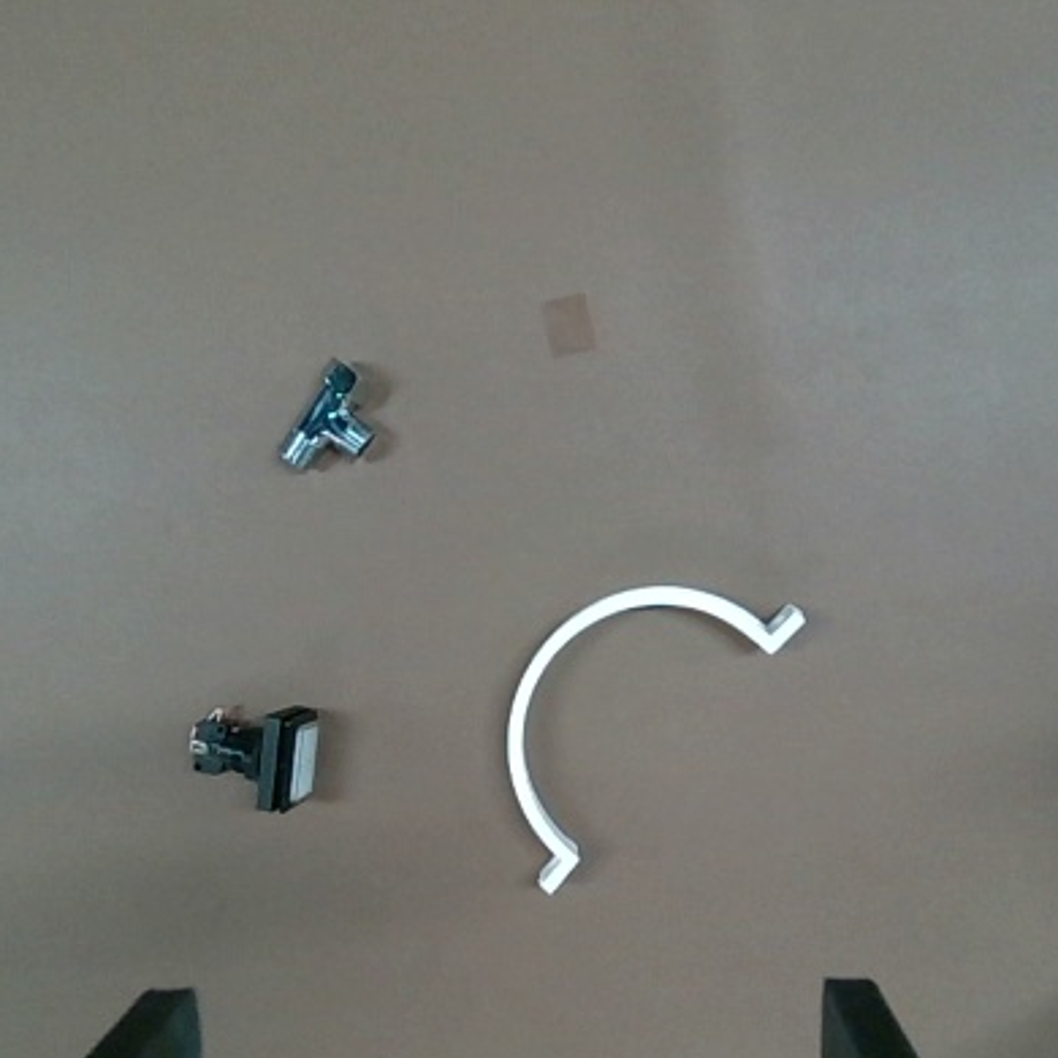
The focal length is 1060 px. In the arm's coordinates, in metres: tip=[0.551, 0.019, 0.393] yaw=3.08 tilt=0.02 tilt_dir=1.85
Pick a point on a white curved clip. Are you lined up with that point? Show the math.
White curved clip: at (771, 636)
Going straight down, the gripper lands at: (560, 650)
Gap right in the image ≈ 0.110 m
Gap up in the image ≈ 0.006 m
Image right, in the arm's axes = (cos(yaw), sin(yaw)) = (cos(3.08), sin(3.08)) = (-0.998, 0.062)
Image up, in the arm's axes = (-sin(yaw), cos(yaw)) = (-0.062, -0.998)
Move = gap right × image right + gap up × image up = 0.110 × (-0.998, 0.062) + 0.006 × (-0.062, -0.998) = (-0.110, 0.001) m
Target = tip + move = (0.551, 0.019) + (-0.110, 0.001) = (0.441, 0.020) m
Distance to move = √((-0.110)² + 0.001²) = 0.110 m
Lined up (within 0.02 m)? 0.110 ≥ 0.02, so no
